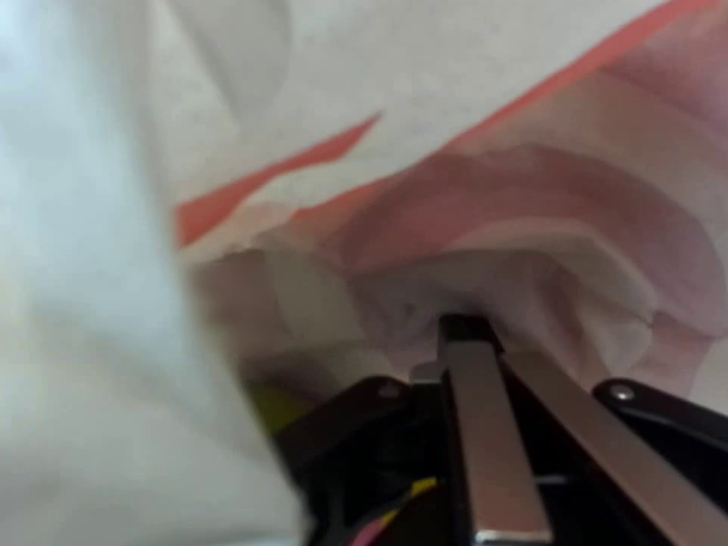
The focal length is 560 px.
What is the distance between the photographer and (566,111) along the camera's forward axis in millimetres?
134

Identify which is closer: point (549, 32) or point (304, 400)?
point (549, 32)

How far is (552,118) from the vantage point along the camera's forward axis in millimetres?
135

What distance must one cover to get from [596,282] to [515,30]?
0.069m

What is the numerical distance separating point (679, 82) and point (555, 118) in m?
0.028

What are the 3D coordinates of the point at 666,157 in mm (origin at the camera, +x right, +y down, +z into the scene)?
(73, -28, 135)

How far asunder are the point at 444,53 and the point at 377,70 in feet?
0.050

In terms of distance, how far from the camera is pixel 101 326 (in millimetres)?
145

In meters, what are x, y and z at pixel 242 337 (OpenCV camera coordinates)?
(-0.034, 0.018, 0.154)

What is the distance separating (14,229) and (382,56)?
0.333 ft

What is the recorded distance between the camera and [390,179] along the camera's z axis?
0.463 ft

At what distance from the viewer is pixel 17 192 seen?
0.140 meters

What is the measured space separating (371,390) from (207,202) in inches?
2.61

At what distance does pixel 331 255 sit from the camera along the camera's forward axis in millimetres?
152

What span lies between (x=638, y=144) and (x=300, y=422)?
0.336 feet

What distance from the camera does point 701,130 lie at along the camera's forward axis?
0.133m

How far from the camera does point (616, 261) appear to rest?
0.147 metres

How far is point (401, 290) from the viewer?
0.496 feet

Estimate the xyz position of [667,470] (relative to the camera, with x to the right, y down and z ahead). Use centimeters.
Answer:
(4.8, 3.1, 8.7)
